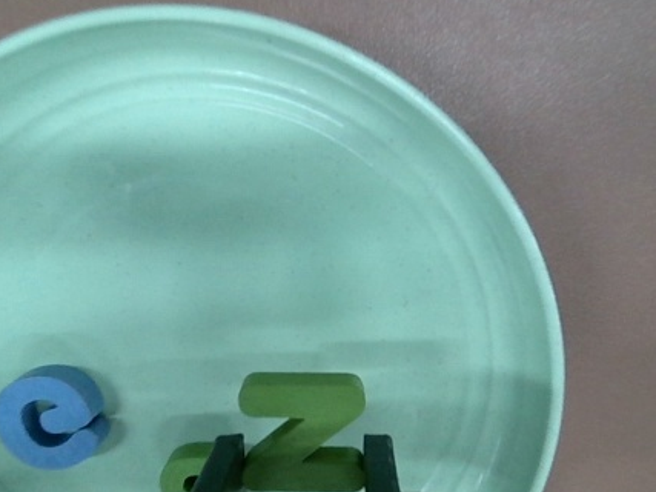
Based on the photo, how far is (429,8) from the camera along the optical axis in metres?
0.158

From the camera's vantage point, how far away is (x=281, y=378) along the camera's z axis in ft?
0.493

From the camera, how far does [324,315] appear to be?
0.174m

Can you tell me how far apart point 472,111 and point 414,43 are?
0.024 meters

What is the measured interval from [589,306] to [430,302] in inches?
1.89

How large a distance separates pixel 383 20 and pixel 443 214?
0.054 m

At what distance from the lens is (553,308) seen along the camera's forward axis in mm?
146

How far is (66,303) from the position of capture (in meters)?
0.176

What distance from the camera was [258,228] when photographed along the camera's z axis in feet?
0.555

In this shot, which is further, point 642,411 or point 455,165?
point 642,411

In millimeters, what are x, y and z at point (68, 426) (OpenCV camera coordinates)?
(-79, 55, 180)

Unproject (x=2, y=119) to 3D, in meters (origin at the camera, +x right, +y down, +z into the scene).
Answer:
(-0.085, -0.033, 0.156)

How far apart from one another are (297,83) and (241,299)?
6.3cm

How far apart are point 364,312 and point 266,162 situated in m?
0.051

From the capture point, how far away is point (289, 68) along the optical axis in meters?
0.148

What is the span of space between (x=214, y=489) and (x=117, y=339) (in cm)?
6.6

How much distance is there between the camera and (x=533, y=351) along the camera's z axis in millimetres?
154

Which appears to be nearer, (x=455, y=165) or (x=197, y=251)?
(x=455, y=165)

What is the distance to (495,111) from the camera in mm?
163

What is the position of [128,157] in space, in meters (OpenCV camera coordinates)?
(-0.055, -0.024, 0.166)
